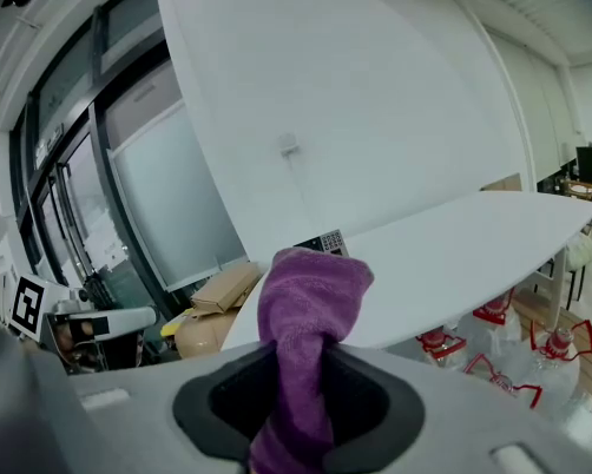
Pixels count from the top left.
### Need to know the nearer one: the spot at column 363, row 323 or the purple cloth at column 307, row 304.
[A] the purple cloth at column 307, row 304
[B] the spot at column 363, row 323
A

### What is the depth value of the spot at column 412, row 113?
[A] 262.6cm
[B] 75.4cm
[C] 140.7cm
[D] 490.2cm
B

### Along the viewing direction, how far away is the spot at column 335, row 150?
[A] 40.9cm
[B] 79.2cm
B

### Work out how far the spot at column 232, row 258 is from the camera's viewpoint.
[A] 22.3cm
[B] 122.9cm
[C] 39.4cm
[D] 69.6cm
B

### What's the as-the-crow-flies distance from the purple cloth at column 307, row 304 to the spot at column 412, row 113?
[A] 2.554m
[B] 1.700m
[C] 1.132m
C

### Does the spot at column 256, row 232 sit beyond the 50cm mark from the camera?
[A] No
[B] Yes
B

